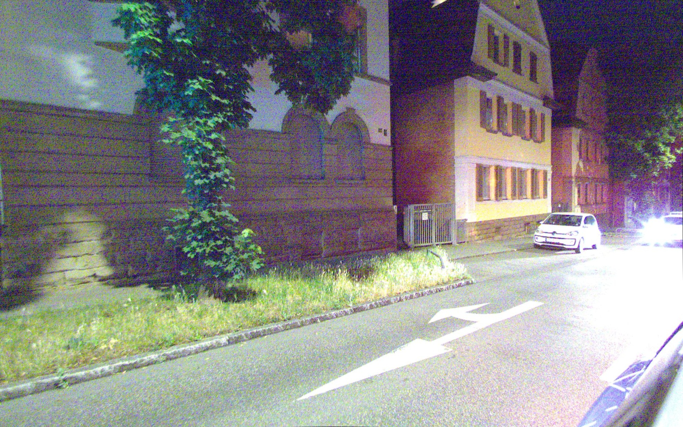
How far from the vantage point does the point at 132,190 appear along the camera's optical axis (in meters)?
6.70

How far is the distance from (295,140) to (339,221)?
8.14 ft

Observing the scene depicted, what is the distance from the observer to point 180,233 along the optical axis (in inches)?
189

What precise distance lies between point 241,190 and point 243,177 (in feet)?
1.01

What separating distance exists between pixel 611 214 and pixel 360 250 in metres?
34.5

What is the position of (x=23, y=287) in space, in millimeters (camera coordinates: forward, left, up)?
(5664, 5026, -1204)

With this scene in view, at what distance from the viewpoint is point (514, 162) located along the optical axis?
56.4 feet

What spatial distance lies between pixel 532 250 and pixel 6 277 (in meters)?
14.5

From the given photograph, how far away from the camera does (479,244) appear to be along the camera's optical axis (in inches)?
549

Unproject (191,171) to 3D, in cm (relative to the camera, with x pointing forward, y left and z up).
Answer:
(463, 190, 48)

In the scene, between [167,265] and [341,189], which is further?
[341,189]

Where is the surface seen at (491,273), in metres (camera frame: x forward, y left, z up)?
(8.59, -3.75, -1.50)

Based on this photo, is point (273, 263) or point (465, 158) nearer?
point (273, 263)

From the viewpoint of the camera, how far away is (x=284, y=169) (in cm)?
883

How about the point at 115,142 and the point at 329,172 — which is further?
the point at 329,172

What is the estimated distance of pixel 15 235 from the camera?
18.4 feet

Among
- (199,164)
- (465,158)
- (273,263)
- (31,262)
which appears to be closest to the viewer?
(199,164)

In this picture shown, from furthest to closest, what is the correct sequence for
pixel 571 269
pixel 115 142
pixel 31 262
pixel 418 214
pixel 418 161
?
pixel 418 161, pixel 418 214, pixel 571 269, pixel 115 142, pixel 31 262

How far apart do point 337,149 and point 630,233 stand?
70.8ft

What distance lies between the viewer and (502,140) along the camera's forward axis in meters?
16.4

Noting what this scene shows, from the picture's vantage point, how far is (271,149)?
8.63 metres

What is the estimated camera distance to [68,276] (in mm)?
6045

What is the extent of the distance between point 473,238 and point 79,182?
1343 centimetres
